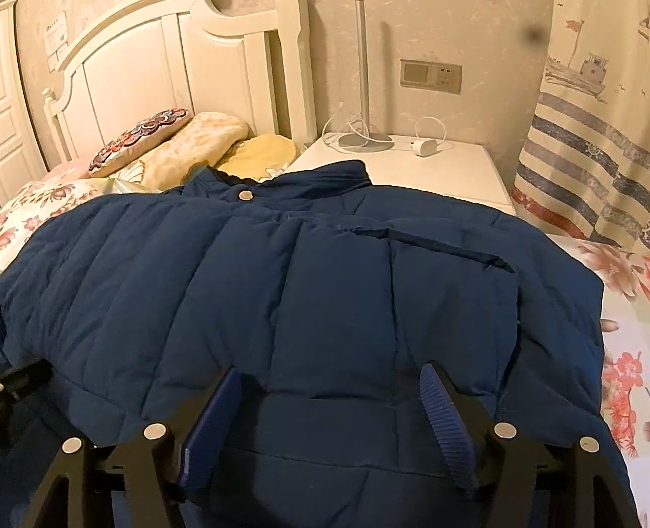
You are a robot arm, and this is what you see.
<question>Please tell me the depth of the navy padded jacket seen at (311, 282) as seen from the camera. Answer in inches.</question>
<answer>Around 5.2 inches.</answer>
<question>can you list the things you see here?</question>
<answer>a navy padded jacket, a bed with a white headboard, pillows, floral bedding, a white nightstand with a lamp stand and a white cable, a wall socket, a patterned curtain and two black grippers.</answer>
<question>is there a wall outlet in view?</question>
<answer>yes, there's one on the wall</answer>
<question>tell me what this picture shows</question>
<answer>a two-armed gripper setup is positioned over a navy quilted jacket spread out on a bed in a bedroom.</answer>
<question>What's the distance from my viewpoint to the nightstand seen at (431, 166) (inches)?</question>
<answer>Around 27.0 inches.</answer>
